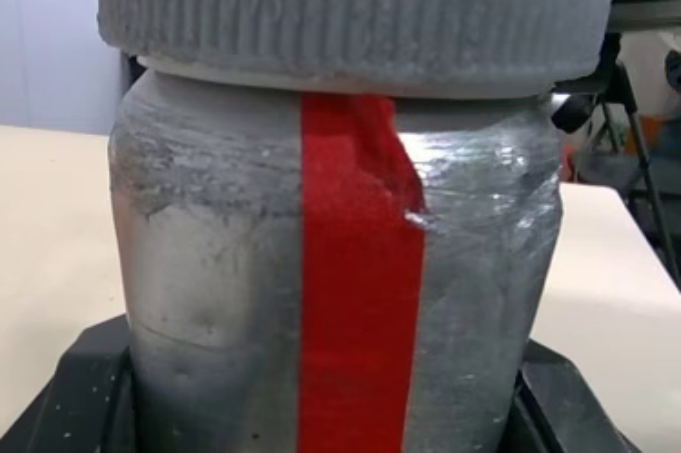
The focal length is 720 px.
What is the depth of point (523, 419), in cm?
7.0
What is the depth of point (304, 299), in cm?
6.0
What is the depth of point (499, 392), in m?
0.068
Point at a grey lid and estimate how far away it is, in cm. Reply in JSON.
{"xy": [255, 13], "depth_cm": 5.8}
